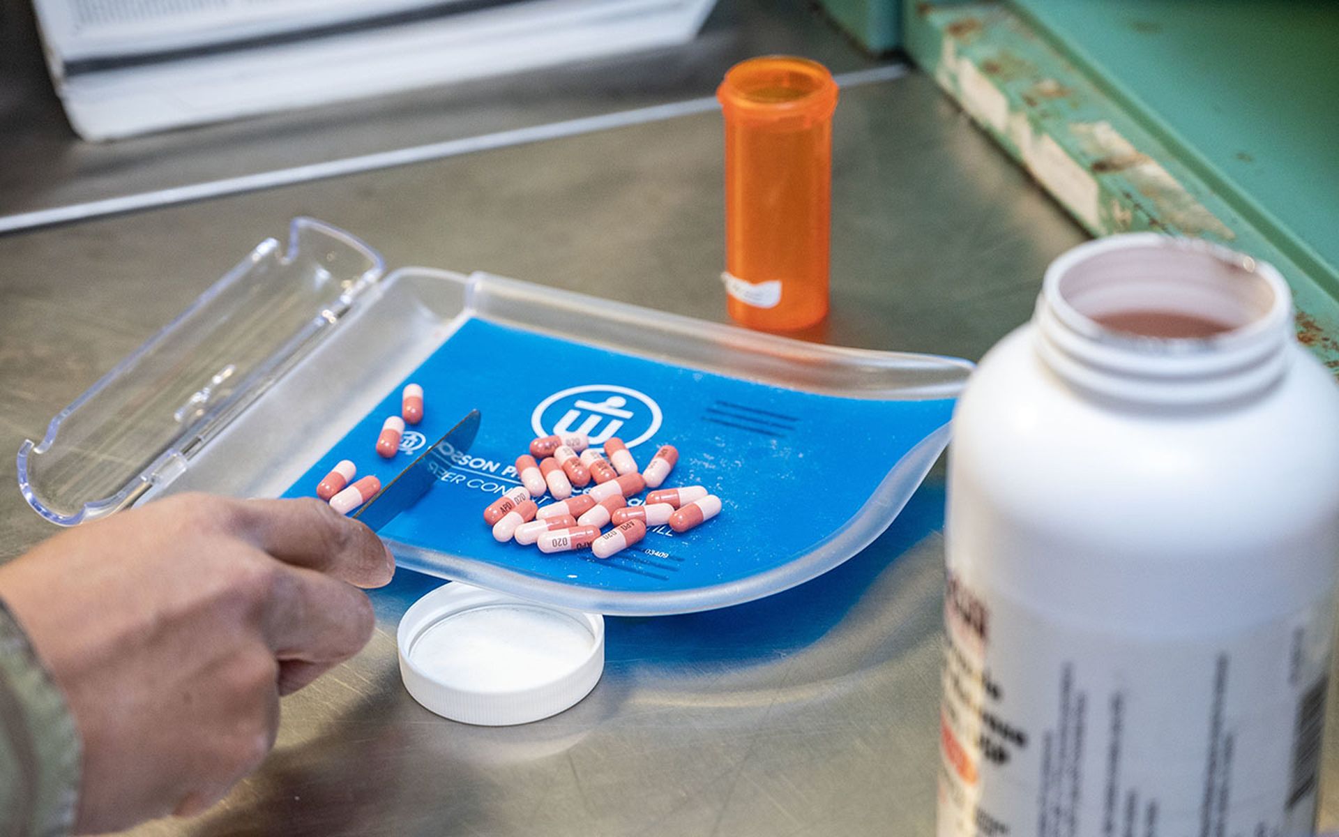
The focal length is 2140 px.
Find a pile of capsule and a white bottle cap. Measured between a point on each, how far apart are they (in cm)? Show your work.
Pile of capsule: pixel (596, 501), depth ≈ 51.6 cm
White bottle cap: pixel (498, 656), depth ≈ 48.2 cm
Difference across the image ≈ 4.0 cm
Depth difference = 51.6 − 48.2 = 3.4 cm
Total distance = √(difference across the image² + depth difference²) = √(4.0² + 3.4²) = 5.2 cm
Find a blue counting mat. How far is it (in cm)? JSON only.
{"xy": [648, 410], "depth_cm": 55.8}
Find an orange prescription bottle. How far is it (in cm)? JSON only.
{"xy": [778, 189], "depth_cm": 58.2}
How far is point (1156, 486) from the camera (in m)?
0.351
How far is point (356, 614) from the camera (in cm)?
45.1
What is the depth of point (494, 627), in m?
0.490
